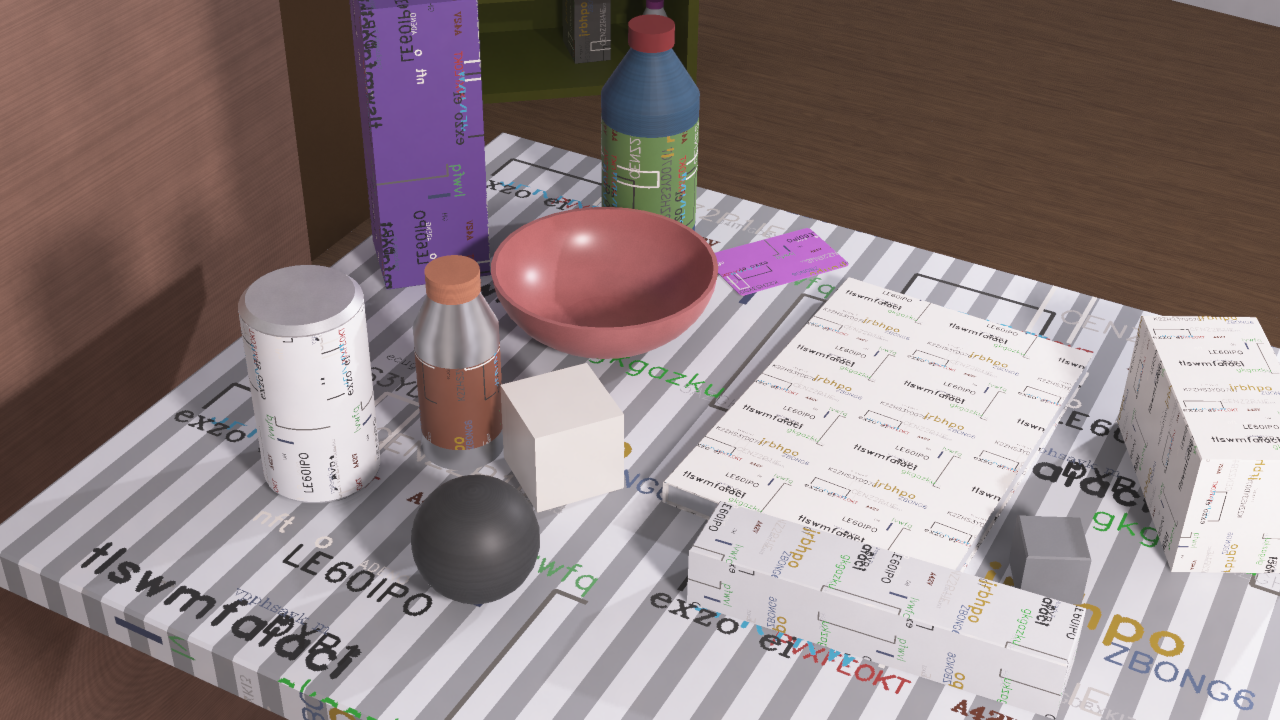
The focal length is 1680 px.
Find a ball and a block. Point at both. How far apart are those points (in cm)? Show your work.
Ball: pixel (475, 539), depth ≈ 83.7 cm
Block: pixel (1050, 557), depth ≈ 86.4 cm
Difference across the image ≈ 29.4 cm
Depth difference = 86.4 - 83.7 = 2.7 cm
Total distance = sqrt(difference across the image^2 + depth difference^2) = sqrt(29.4^2 + 2.7^2) = 29.5 cm
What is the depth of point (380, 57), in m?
1.019
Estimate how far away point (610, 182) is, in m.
1.126
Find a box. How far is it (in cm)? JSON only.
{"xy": [1207, 440], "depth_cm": 87.0}
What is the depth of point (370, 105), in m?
1.036
